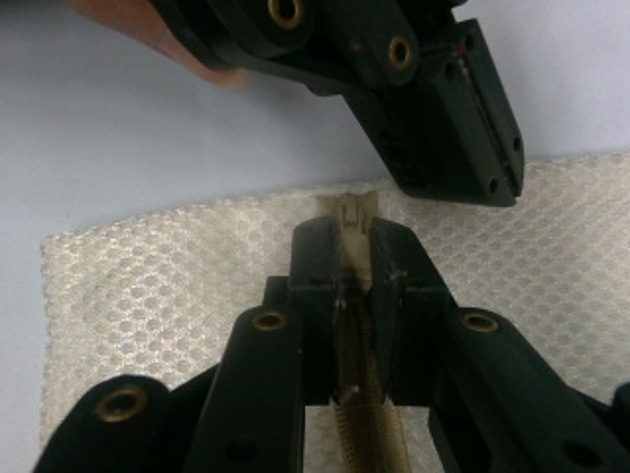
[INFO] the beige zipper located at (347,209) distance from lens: 99 millimeters
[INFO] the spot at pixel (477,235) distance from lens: 118 millimeters
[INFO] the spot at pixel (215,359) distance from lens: 109 millimeters
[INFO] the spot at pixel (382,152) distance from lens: 94 millimeters
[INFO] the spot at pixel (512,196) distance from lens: 99 millimeters
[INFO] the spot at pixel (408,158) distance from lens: 93 millimeters
